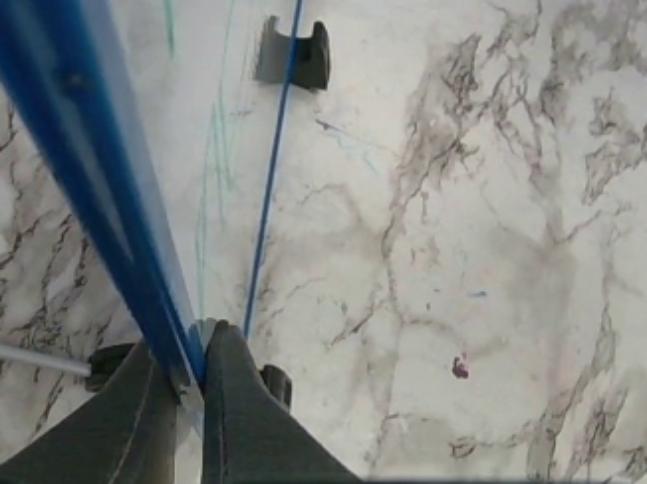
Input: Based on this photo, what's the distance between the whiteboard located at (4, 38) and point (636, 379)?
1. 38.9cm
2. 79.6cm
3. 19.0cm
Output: 1
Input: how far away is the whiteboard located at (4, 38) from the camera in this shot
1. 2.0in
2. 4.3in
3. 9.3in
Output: 1
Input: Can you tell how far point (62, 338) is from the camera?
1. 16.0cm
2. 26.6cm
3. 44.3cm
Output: 2
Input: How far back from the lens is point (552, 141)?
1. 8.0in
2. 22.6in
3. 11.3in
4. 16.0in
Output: 4
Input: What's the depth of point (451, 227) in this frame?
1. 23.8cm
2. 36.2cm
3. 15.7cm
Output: 2
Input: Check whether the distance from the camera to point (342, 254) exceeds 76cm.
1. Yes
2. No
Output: 2
